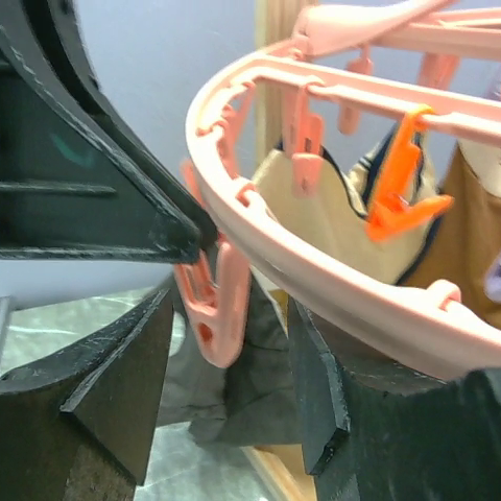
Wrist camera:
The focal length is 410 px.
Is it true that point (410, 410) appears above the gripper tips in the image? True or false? false
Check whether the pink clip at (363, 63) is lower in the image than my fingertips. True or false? false
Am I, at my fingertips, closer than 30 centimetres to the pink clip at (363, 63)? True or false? true
